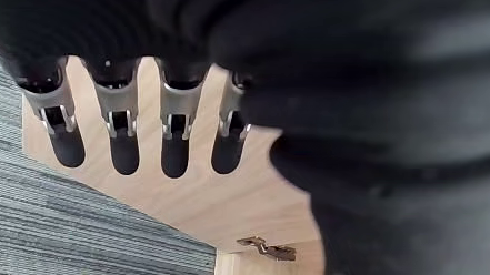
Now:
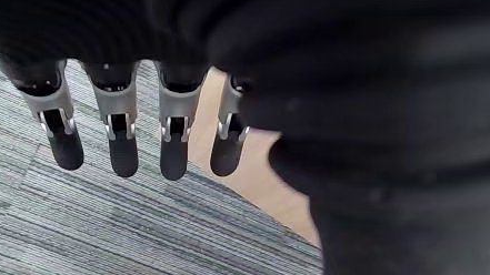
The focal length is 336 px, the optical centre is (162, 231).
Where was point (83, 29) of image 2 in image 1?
on the gripper
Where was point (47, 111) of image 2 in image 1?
on the gripper
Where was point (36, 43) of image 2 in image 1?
on the gripper
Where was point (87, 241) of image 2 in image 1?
out of view
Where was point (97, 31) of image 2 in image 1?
on the gripper
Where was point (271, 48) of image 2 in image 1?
on the gripper
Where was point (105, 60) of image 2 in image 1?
on the gripper
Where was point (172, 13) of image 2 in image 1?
on the gripper
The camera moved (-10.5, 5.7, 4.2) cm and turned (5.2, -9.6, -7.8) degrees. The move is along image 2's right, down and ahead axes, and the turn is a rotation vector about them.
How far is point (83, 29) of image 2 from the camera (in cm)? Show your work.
In image 1: it moves with the camera, so can't triangulate
Depth ~ 6.2 cm
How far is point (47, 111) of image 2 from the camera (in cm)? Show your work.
In image 1: it moves with the camera, so can't triangulate
Depth ~ 13.3 cm
